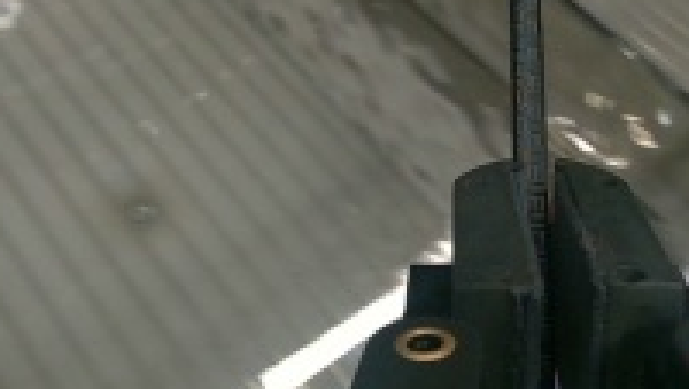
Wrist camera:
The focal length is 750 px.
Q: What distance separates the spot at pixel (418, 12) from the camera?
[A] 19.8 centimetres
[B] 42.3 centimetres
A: A
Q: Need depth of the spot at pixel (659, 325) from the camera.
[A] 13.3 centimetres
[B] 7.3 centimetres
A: B
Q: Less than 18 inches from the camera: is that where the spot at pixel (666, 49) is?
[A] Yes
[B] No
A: A
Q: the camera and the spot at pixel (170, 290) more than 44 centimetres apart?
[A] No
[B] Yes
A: A
